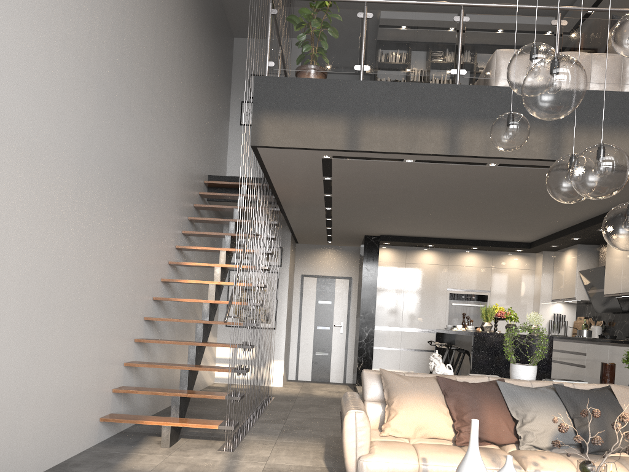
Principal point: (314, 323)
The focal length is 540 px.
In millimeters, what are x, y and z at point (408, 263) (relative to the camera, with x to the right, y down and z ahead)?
(1630, -1041, 9293)

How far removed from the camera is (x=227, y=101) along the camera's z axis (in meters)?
9.03

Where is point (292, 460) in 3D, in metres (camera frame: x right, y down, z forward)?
(-0.19, 1.14, 4.47)

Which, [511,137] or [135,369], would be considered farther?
[135,369]

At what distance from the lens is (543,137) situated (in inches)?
179

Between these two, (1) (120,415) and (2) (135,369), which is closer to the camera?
(1) (120,415)

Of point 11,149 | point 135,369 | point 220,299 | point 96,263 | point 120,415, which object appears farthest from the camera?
point 220,299

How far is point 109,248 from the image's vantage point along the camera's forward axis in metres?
4.68

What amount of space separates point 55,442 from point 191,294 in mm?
3770

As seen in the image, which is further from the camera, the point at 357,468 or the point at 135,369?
the point at 135,369

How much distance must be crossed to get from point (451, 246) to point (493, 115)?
15.0ft

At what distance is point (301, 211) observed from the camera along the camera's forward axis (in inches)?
287

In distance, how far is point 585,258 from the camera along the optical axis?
26.4ft

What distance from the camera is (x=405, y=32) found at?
4658 millimetres

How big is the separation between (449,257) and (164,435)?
20.5ft

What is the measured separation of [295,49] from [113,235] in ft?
7.48

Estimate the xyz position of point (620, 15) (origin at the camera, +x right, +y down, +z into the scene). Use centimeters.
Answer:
(433, -437, 762)

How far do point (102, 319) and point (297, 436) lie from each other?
85.4 inches

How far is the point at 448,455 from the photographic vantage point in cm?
337

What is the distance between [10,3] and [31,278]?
1.61 meters

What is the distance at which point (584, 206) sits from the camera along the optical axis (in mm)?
6131

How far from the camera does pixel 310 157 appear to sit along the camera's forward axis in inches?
192

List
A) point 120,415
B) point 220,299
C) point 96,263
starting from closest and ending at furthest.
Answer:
point 96,263
point 120,415
point 220,299
